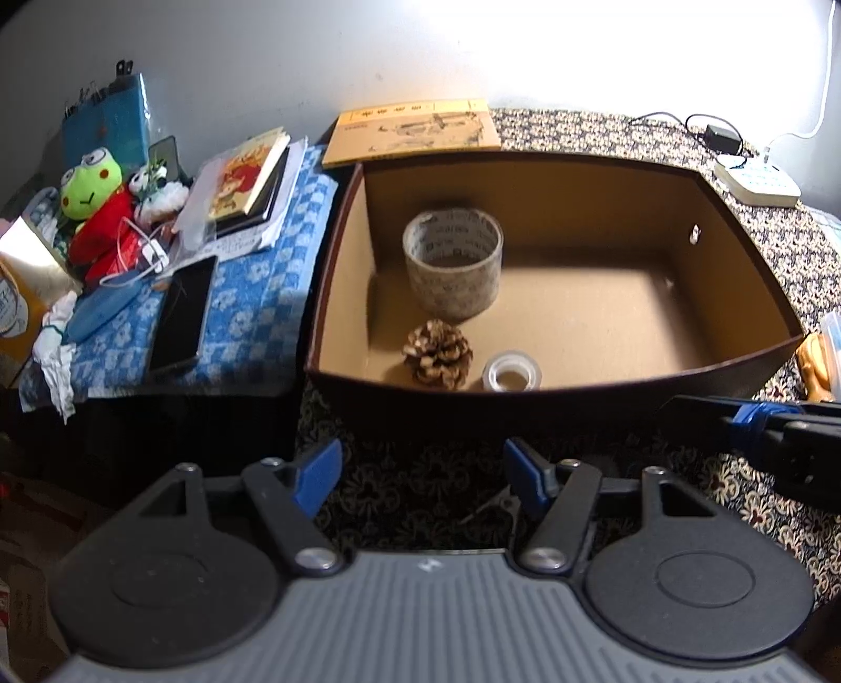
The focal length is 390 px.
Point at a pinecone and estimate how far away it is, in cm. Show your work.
Pixel: (437, 355)
Edges: (404, 345), (471, 364)
Span in pixels = sqrt((471 - 404)^2 + (364 - 345)^2) = 70 px
True span: about 4.9 cm
Depth = focal length * true span / span in pixels = 390 * 4.9 / 70 = 27.3 cm
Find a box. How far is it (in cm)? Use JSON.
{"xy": [747, 363], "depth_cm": 16.8}
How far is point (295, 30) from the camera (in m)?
0.435
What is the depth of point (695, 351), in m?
0.291
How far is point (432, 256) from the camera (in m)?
0.357
